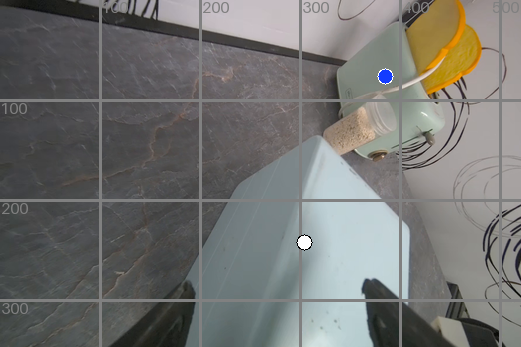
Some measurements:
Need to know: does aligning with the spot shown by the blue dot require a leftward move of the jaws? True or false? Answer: false
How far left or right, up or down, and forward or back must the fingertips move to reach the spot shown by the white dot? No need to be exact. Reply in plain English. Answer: 0.01 m to the right, 0.01 m up and 0.02 m forward, gripper frame.
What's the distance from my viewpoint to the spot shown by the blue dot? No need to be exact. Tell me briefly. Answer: 0.38 m or so.
